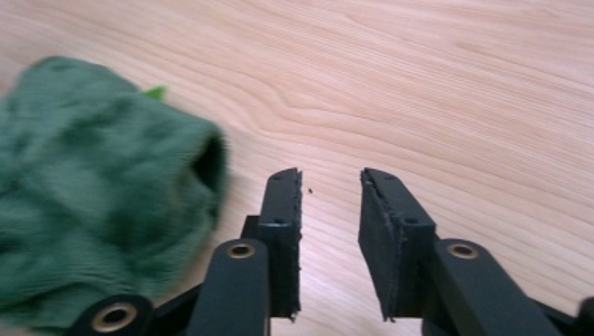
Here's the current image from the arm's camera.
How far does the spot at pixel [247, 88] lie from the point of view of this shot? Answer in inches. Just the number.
9.5
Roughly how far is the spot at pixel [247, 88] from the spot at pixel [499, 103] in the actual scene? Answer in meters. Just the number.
0.161
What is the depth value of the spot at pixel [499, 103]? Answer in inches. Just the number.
7.8
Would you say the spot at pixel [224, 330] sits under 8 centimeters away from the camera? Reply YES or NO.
YES
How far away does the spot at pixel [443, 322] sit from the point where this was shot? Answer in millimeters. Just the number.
66
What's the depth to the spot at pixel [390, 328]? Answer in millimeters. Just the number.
136
